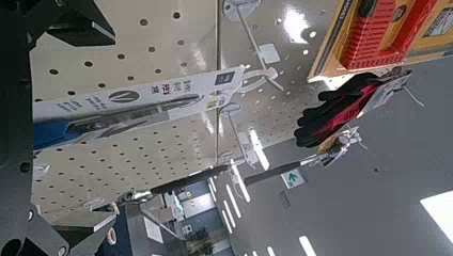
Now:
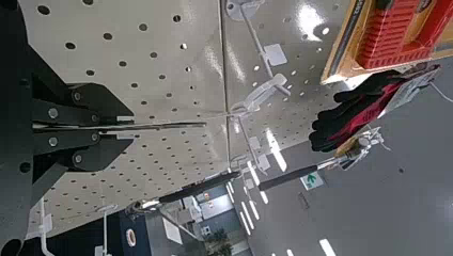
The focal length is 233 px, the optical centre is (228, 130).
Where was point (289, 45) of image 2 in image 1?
[280, 45]
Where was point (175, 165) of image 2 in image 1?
[164, 160]
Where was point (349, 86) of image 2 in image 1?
[332, 88]
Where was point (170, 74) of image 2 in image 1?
[166, 68]
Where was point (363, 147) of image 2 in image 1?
[343, 145]
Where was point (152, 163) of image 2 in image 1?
[141, 157]
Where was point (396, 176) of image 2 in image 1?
[373, 175]
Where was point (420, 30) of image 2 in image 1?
[395, 38]
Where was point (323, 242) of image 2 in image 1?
[302, 239]
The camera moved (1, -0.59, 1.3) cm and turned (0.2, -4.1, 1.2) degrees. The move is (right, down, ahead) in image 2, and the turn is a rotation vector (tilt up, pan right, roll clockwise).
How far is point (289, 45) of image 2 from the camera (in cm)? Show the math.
Match in image 1: (280, 45)
Lens distortion: small
Corrected for the turn = (280, 45) rotated by (-0.2, 4.1, -1.2) degrees = (296, 43)
Disparity in x = 296 − 289 = 7 px, too small to triangulate
Depth by eye ≈ 26.8 cm
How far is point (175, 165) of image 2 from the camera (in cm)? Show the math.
Match in image 1: (164, 160)
Lens distortion: small
Corrected for the turn = (164, 160) rotated by (-0.2, 4.1, -1.2) degrees = (182, 161)
Disparity in x = 182 − 175 = 7 px, too small to triangulate
Depth by eye ≈ 42.1 cm
